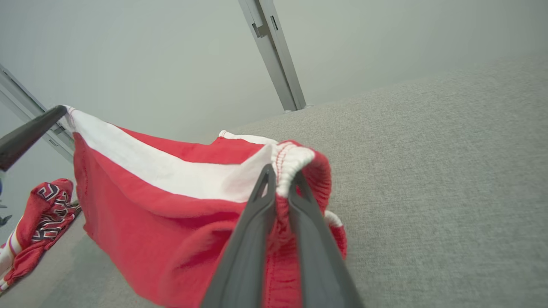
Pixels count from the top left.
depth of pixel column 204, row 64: 63.8 cm
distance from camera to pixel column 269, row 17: 53.2 cm
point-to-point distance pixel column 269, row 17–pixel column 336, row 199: 52.4 cm
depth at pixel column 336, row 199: 18.2 cm
